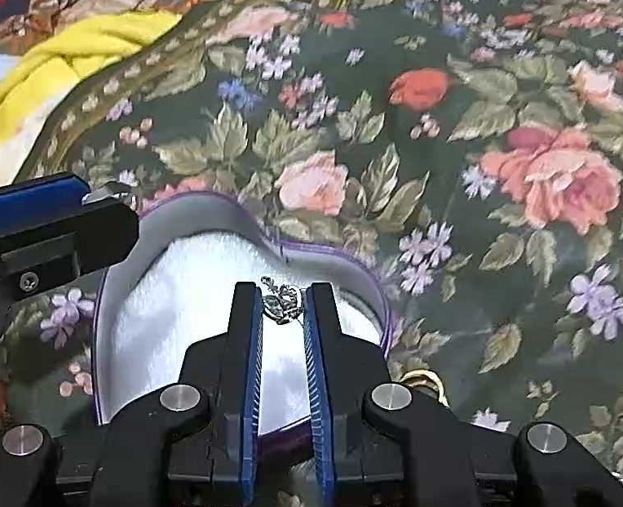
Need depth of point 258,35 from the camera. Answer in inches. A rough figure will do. 11
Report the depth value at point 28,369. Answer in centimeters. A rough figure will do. 18
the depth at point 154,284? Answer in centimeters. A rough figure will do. 18
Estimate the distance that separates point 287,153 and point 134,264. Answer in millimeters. 95
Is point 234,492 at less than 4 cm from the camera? No.
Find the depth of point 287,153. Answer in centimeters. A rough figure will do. 24
